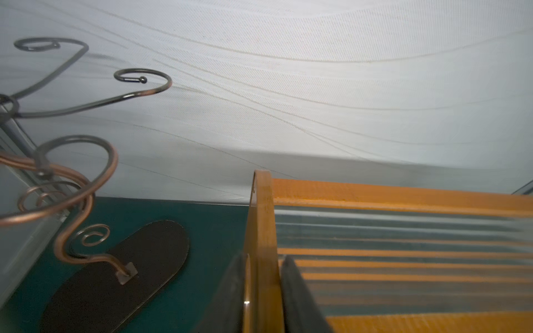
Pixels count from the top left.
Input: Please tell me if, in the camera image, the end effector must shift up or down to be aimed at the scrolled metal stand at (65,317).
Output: down
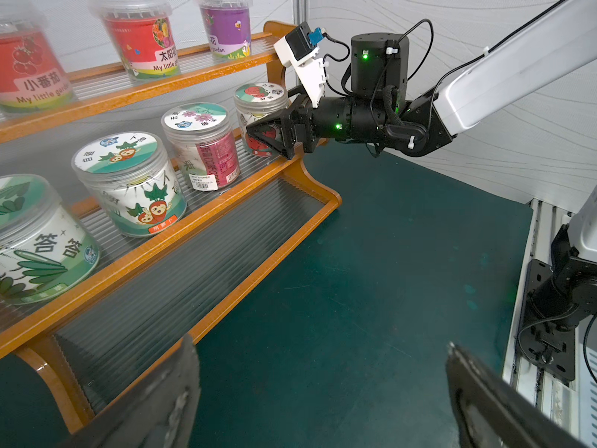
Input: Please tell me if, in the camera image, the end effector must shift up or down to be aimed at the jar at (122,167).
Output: up
